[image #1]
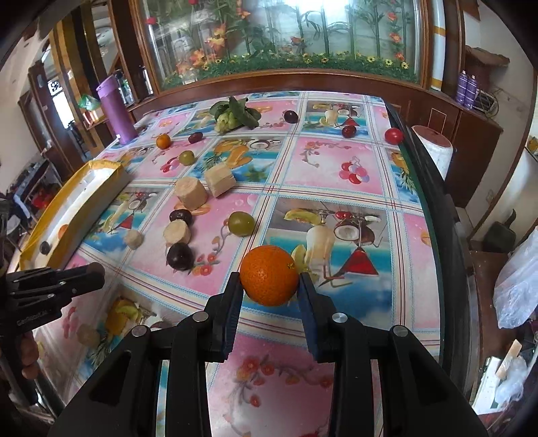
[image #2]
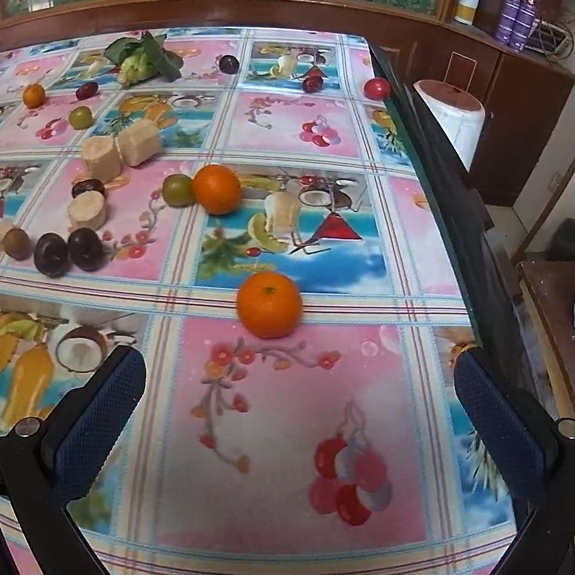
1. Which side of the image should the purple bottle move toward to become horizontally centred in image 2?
left
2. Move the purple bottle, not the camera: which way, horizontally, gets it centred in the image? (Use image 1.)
right
